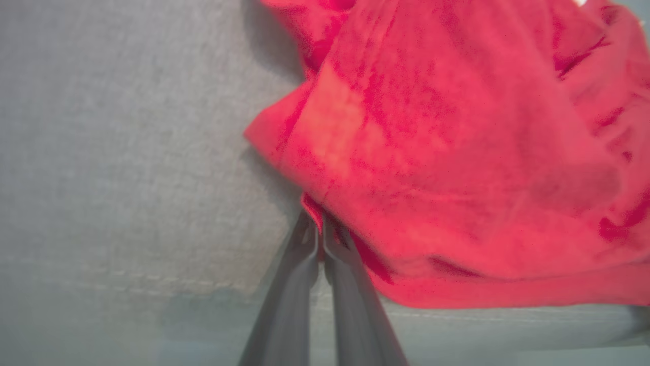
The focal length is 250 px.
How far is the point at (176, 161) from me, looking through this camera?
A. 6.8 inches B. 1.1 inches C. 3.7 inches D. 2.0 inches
C
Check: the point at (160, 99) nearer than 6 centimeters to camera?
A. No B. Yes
A
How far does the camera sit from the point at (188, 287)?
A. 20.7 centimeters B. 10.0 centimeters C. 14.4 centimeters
B
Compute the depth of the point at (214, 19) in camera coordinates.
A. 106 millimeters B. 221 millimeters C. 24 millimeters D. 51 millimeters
A
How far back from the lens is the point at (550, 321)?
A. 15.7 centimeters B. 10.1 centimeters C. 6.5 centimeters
A
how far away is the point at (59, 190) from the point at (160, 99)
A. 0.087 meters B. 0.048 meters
B
